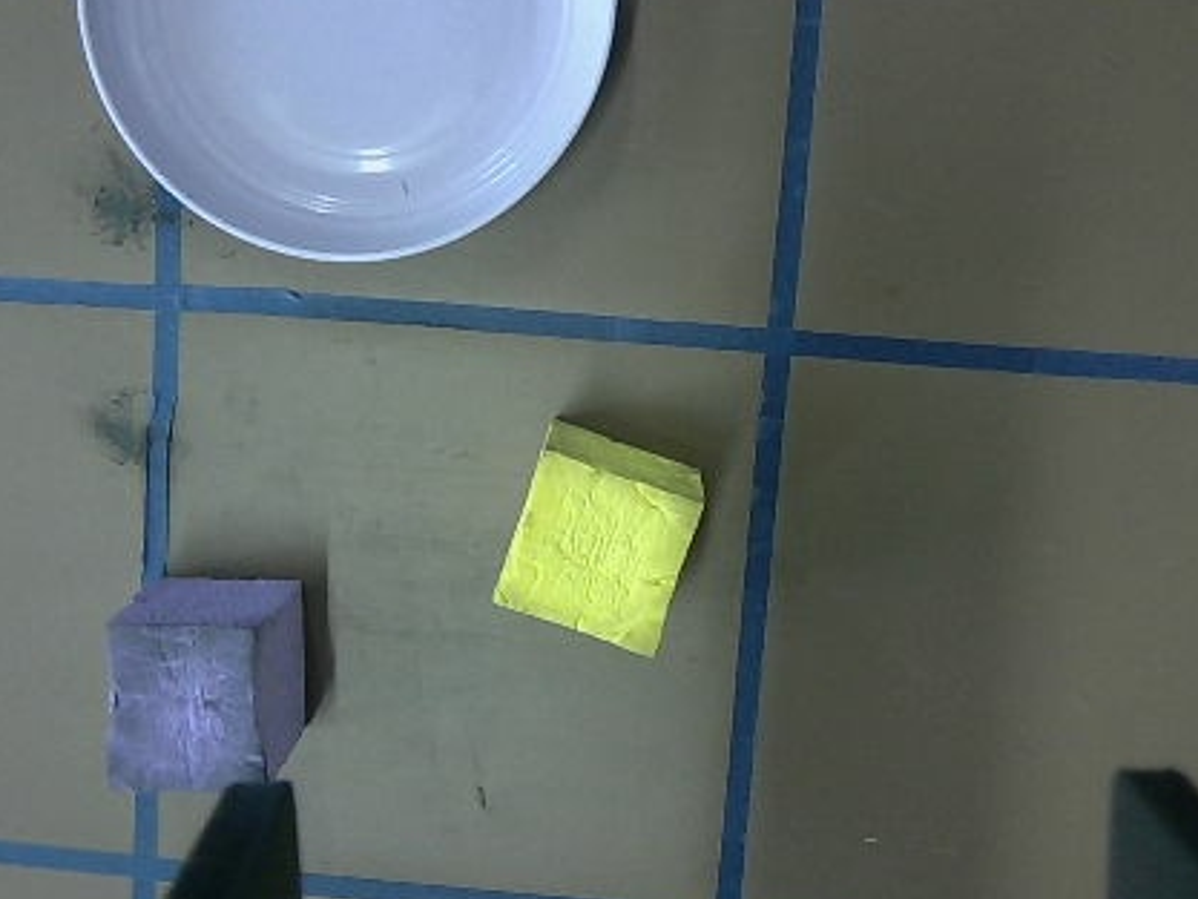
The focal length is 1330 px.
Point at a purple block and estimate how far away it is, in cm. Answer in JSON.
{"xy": [202, 650], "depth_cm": 47.8}
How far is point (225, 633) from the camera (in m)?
0.477
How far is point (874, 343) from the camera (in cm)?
51.2
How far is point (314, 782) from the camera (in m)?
0.543
